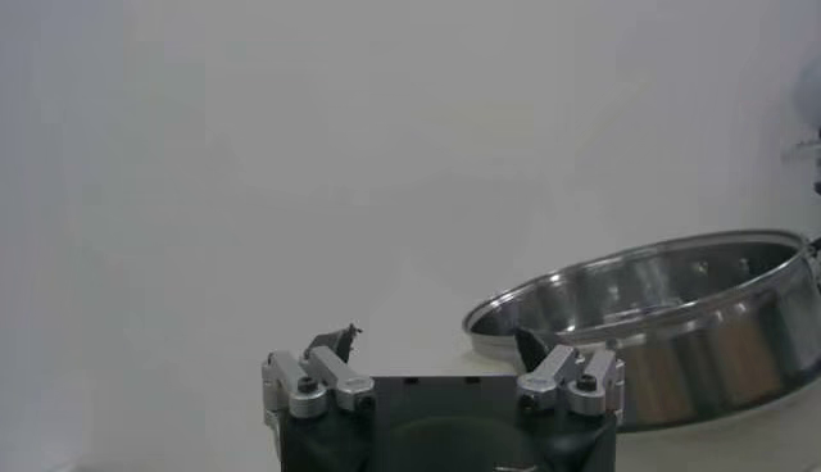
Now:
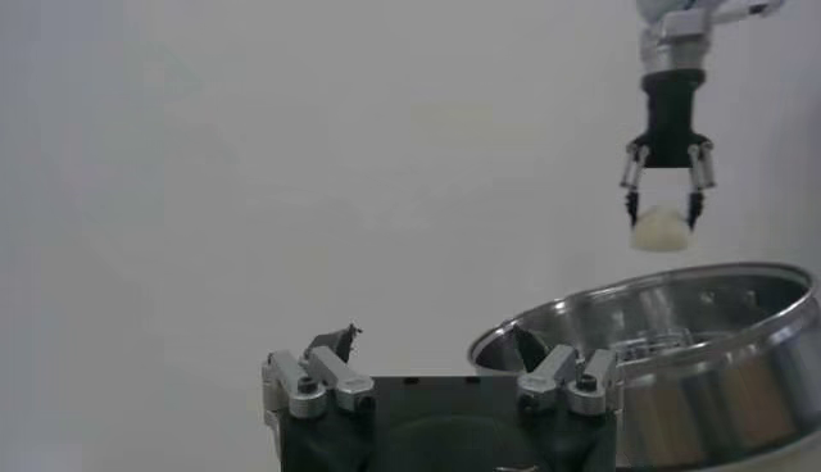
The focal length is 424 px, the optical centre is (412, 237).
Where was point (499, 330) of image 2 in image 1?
[494, 302]
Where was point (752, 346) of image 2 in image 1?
[741, 305]
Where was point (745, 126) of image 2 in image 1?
[742, 100]
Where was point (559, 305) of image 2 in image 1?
[554, 278]
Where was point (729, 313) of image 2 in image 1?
[722, 282]
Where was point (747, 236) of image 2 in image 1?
[742, 211]
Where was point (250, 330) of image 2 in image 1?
[248, 308]
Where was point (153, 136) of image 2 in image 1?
[145, 114]
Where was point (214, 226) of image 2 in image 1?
[210, 204]
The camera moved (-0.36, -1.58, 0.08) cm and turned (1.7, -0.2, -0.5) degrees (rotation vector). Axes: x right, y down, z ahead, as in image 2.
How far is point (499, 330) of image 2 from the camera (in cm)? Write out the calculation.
In image 1: (494, 302)
Lens distortion: small
With the camera's turn undone = (494, 302) rotated by (-1.7, 0.2, 0.5) degrees = (495, 316)
Disparity in y = 316 - 330 = -14 px
Pixels from centre = 316 - 237 = 79 px
Depth = (focal length * move down - pixels from centre * move ahead) / disparity = (424 * (-1.58) - 79 * 0.08) / (-14) = (-669.92 - 6.32) / (-14) = -676.24 / (-14) = 48.3 cm
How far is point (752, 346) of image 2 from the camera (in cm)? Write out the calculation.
In image 1: (741, 305)
Lens distortion: small
With the camera's turn undone = (741, 305) rotated by (-1.7, 0.2, 0.5) degrees = (744, 321)
Disparity in y = 321 - 346 = -25 px
Pixels from centre = 321 - 237 = 84 px
Depth = (focal length * move down - pixels from centre * move ahead) / disparity = (424 * (-1.58) - 84 * 0.08) / (-25) = (-669.92 - 6.72) / (-25) = -676.64 / (-25) = 27.1 cm
